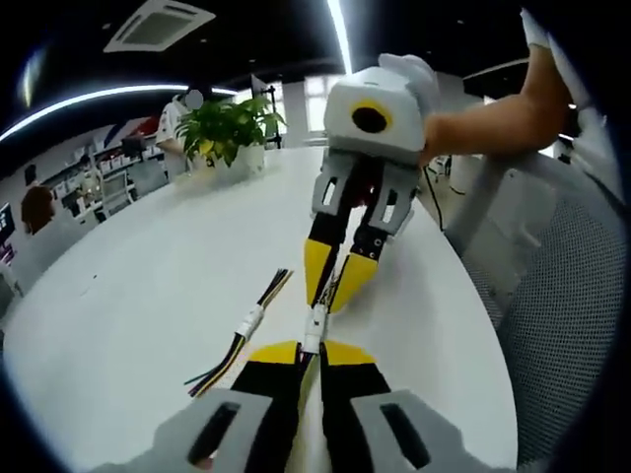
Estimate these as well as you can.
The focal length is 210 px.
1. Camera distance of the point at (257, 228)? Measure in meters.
The depth is 0.338 meters.
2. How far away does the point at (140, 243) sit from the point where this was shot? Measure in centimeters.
It's roughly 33.0 centimeters from the lens.
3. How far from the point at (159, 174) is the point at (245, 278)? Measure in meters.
Around 2.806 meters.
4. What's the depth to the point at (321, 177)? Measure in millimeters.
Close to 168 millimeters.
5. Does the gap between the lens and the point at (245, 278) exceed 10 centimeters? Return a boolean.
true
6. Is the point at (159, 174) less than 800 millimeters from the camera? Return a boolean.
false
